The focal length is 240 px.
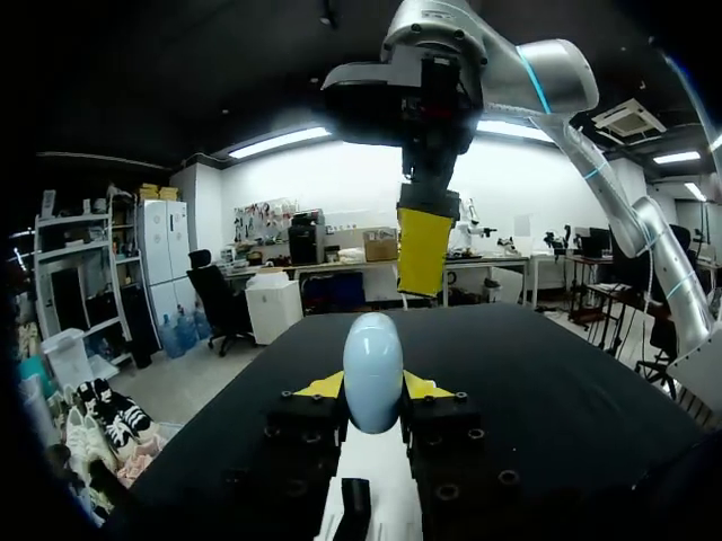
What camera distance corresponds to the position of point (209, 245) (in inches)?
116.44

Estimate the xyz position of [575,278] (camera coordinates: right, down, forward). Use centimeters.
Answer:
(226.4, -5.7, 202.3)

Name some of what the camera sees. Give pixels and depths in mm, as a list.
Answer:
- case (372, 373): 85 mm

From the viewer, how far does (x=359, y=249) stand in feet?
8.900

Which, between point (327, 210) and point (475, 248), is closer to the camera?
point (475, 248)

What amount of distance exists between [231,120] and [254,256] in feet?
7.201

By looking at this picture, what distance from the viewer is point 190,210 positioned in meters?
2.604

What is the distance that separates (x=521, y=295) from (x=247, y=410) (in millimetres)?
2834

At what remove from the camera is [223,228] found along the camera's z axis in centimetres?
324.6

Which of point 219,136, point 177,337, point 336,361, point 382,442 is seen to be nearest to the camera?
point 382,442

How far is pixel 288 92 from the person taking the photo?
225.6 centimetres

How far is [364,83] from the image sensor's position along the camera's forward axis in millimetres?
105

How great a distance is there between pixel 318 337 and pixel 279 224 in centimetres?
302.9

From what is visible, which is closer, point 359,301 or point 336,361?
point 336,361

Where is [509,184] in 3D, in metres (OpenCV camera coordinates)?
(1.855, -1.406, 2.774)

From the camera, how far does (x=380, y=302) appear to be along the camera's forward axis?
319.7 cm

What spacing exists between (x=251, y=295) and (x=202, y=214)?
1.964m

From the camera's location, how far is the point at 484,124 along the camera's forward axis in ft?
7.588
